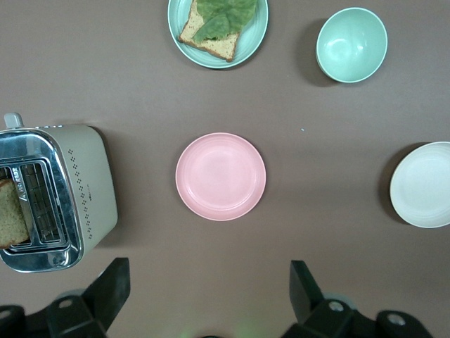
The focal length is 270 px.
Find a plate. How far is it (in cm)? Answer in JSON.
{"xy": [221, 170], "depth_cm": 61.9}
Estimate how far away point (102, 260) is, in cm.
66.4
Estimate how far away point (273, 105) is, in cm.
59.2
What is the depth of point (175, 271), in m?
0.669
